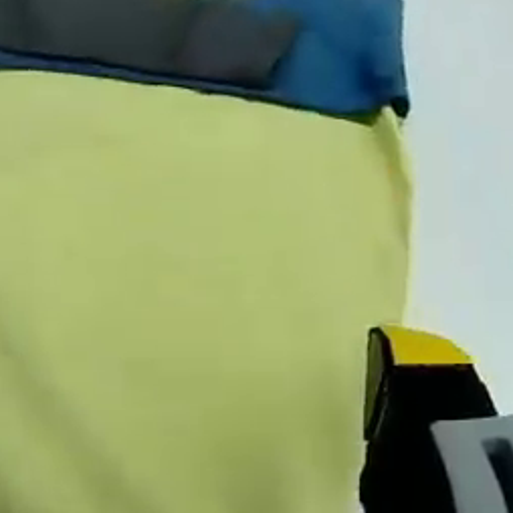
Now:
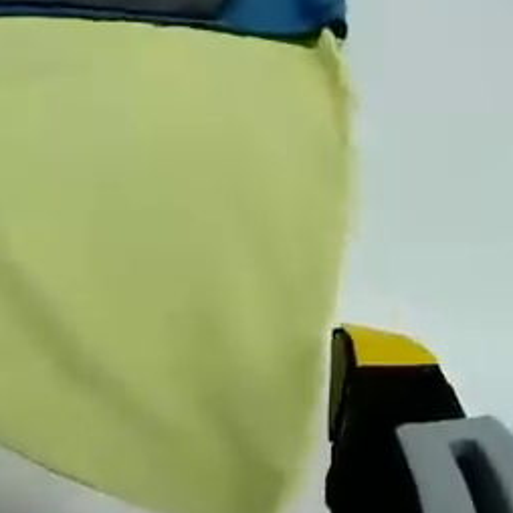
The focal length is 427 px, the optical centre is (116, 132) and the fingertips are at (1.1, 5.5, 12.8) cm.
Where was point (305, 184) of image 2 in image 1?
[361, 293]
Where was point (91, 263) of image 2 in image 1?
[125, 374]
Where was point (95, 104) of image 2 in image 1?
[133, 187]
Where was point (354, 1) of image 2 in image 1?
[410, 65]
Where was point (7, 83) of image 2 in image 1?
[35, 154]
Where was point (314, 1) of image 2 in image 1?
[373, 71]
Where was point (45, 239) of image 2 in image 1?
[76, 342]
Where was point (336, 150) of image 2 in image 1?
[395, 250]
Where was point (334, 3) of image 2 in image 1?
[395, 75]
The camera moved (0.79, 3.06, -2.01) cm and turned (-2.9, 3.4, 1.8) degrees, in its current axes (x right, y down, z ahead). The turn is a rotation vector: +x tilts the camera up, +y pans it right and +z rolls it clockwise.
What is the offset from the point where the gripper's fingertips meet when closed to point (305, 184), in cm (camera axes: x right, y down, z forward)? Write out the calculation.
Match in image 1: (361, 293)
Lens distortion: too large to triangulate
Depth by eye: about 16.8 cm
Right of the camera: about 8.1 cm
Down from the camera: about 2.2 cm
From the fingertips = (right, down, depth) - fingertips = (8.1, 2.2, 16.8) - (1.1, 5.5, 12.8) = (7.0, -3.3, 4.0) cm
Would closing now pinch that exact spot? no
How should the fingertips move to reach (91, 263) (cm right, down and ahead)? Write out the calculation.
Match in image 1: (125, 374)
Lens distortion: too large to triangulate
Depth by eye: about 16.1 cm
Right of the camera: about -1.0 cm
Down from the camera: about 5.1 cm
From the fingertips = (right, down, depth) - fingertips = (-1.0, 5.1, 16.1) - (1.1, 5.5, 12.8) = (-2.1, -0.4, 3.3) cm
Would closing now pinch that exact spot? no
